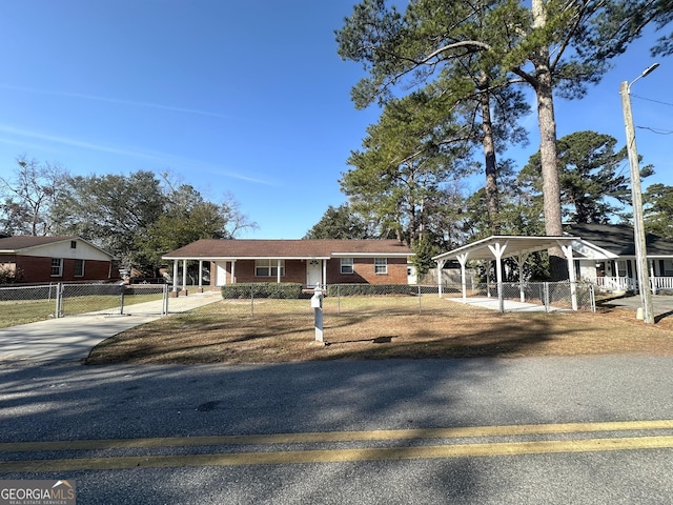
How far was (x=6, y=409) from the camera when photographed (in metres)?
3.73

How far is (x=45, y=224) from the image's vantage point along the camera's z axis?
128 ft

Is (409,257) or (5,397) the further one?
(409,257)

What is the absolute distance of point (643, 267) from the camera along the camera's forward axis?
31.6 feet

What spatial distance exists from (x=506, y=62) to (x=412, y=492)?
43.6 ft

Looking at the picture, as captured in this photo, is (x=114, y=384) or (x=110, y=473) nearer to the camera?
(x=110, y=473)

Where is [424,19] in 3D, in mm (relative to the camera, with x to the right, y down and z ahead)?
(3462, -9184, 13203)

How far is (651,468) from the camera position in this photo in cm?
248

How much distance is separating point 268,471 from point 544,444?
2302 millimetres

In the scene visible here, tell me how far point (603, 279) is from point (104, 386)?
29.7m

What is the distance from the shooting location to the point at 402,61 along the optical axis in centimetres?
1456

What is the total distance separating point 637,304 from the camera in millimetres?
15398

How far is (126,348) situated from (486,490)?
6.75 meters

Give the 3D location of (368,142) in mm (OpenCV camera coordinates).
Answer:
(2362, -8091, 24656)

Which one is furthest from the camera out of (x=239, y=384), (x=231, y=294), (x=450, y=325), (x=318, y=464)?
(x=231, y=294)

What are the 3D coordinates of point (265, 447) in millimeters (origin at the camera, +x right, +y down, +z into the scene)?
(-601, 1652, 2836)

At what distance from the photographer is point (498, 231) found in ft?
67.5

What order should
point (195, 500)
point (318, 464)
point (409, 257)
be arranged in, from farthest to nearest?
point (409, 257) > point (318, 464) > point (195, 500)

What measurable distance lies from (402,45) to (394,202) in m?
11.4

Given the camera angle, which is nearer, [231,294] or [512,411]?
[512,411]

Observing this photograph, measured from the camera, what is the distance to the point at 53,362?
5.71 m

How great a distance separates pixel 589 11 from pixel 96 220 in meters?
44.5

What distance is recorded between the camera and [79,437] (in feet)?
10.0
